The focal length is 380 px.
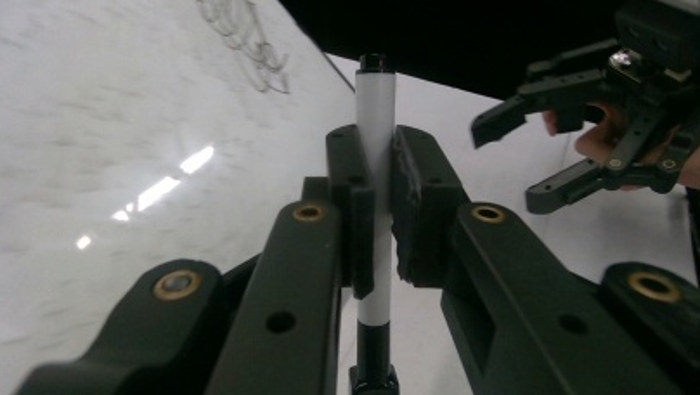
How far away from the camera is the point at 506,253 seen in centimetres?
6.8

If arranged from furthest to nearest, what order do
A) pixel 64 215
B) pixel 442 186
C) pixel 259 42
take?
pixel 259 42, pixel 64 215, pixel 442 186

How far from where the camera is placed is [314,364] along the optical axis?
0.157 feet

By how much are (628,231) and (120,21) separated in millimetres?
405

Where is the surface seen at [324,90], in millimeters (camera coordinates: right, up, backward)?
(-20, 83, -294)

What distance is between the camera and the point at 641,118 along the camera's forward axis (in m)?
0.222

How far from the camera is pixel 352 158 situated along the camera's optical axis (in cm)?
9.7

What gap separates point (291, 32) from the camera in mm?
292

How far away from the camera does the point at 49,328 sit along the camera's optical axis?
154mm

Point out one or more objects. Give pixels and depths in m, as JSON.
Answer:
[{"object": "whiteboard marker", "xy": [375, 116], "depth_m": 0.105}]

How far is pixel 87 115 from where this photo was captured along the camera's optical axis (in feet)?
0.614

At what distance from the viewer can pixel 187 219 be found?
20.1cm

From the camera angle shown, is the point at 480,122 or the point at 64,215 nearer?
the point at 64,215

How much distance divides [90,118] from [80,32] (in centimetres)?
5.1

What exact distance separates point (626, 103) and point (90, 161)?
1.037 ft

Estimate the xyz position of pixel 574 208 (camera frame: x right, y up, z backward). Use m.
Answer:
(0.202, -0.010, -0.336)

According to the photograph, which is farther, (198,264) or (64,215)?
(64,215)
